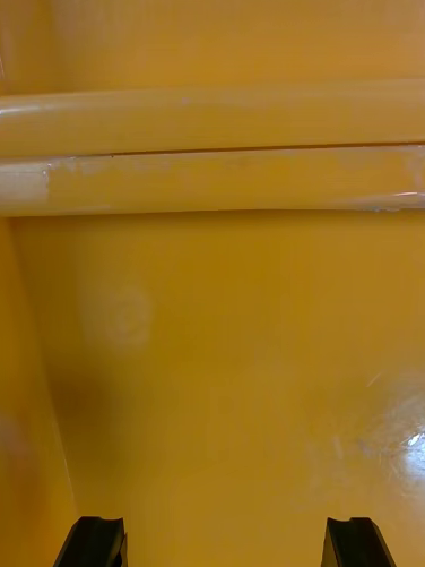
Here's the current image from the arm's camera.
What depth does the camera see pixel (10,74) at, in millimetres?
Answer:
The camera is 177 mm from pixel (10,74).
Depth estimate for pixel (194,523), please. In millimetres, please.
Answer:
I'd say 243 mm.
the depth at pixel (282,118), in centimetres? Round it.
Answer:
The depth is 11 cm.
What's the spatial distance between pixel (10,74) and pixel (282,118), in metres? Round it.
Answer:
Approximately 0.12 m.
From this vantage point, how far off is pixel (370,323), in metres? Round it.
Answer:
It's about 0.20 m away.
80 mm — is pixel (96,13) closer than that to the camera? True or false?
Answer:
False.
